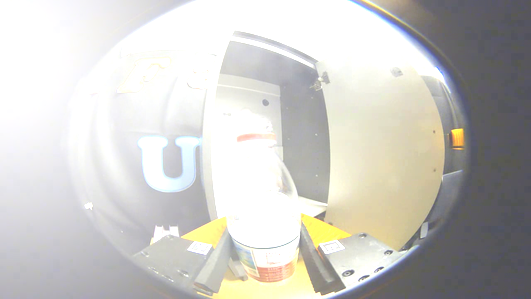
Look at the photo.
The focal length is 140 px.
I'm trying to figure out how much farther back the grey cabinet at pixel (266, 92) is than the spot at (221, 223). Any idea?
Approx. 0.505 m

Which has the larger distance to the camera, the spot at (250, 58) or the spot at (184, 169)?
The spot at (184, 169)

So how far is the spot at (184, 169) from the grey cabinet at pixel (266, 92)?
Approx. 0.586 m

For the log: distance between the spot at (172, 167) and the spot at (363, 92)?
Approx. 0.797 m

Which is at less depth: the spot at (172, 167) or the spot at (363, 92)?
The spot at (363, 92)

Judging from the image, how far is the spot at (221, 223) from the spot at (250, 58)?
Approx. 0.528 m

